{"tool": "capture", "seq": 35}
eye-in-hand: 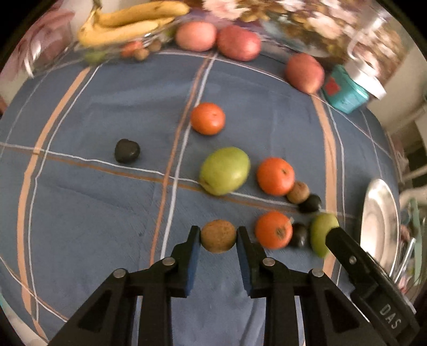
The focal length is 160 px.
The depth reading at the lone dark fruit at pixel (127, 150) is 143 mm.
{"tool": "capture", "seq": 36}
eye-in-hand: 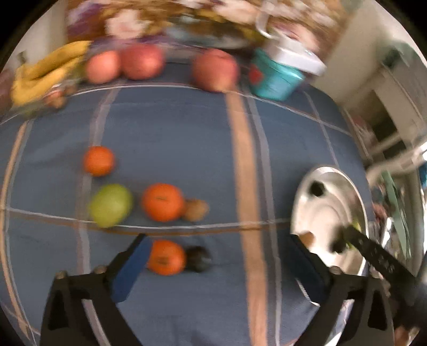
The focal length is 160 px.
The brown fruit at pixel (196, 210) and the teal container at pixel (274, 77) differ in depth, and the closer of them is the brown fruit.
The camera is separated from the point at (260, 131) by 244 mm.
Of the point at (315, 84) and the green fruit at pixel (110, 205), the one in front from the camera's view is the green fruit at pixel (110, 205).
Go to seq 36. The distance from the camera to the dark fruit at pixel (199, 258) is 156 mm.
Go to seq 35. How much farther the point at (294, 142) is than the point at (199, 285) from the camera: 59 mm.
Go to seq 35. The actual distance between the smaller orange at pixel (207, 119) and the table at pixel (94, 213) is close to 154 mm.
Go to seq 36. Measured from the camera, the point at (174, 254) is 143 mm away.
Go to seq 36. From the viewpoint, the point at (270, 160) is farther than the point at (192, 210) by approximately 64 mm.
